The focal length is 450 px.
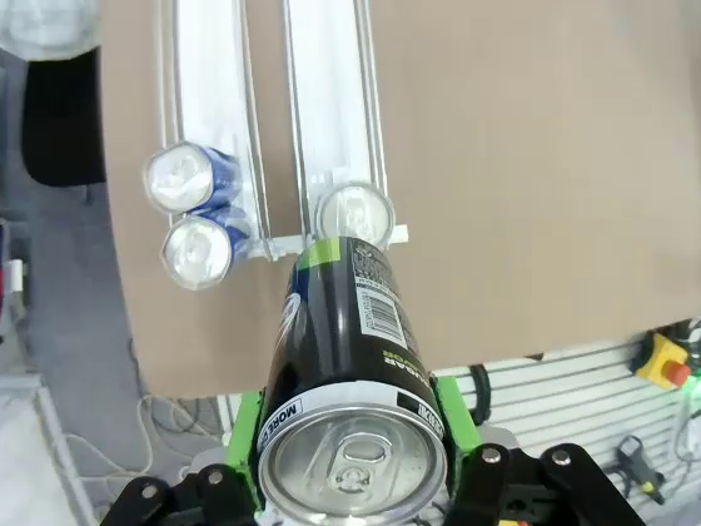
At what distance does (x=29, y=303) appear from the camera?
1.309 m

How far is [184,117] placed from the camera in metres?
0.415

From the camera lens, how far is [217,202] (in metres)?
0.351

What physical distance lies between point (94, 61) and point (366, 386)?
3.418 feet

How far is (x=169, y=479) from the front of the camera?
1443 mm

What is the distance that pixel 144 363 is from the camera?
45.9 cm

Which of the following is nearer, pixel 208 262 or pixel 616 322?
pixel 208 262

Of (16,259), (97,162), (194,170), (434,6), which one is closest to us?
(194,170)

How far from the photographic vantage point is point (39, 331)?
1.326m

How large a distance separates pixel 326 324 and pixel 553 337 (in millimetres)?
441

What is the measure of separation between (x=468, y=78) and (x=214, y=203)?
0.949 ft

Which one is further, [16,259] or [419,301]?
[16,259]

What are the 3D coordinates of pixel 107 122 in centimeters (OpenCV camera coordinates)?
(-25.4, -15.0, 41.3)

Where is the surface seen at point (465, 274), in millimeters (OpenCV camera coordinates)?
(123, 12, 474)

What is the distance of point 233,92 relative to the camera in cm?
41.6

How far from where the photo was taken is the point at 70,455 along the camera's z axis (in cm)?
139.5

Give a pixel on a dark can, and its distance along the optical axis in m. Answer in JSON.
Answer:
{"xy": [352, 332], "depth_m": 0.135}

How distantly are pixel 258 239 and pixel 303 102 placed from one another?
0.471ft
